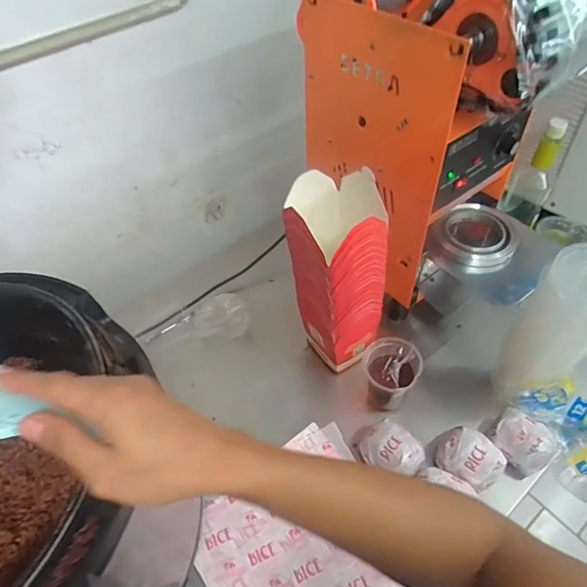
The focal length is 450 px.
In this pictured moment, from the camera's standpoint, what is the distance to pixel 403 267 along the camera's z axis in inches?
29.32

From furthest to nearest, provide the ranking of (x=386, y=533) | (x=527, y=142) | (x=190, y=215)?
(x=190, y=215) > (x=527, y=142) > (x=386, y=533)

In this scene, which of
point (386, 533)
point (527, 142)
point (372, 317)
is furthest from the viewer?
point (527, 142)

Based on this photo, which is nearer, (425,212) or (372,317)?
(425,212)

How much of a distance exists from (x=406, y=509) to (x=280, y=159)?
89.4 cm

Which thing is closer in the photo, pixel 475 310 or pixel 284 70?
pixel 475 310

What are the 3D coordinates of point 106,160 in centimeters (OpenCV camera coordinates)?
(-35.4, -25.1, 85.6)

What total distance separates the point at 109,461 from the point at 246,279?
679mm

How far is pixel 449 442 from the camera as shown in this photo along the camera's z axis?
2.104 feet

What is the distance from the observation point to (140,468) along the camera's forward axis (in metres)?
0.279

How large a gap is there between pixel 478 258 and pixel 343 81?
1.093ft

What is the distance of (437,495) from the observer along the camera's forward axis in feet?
1.178

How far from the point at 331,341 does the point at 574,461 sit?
0.394 metres

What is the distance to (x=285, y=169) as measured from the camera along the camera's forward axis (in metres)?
1.092

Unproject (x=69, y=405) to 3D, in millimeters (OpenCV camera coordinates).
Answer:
(-141, 70, 284)

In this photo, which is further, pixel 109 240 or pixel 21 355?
pixel 109 240

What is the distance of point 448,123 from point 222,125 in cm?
61.2

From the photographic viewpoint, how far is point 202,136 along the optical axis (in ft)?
3.266

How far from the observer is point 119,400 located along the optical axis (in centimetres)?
28.5

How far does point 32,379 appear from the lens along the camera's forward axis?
0.292m

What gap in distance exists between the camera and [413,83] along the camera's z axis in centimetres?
54.0

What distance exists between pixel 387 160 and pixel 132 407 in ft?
1.627

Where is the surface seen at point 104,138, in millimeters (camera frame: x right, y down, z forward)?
(-347, -285, 830)
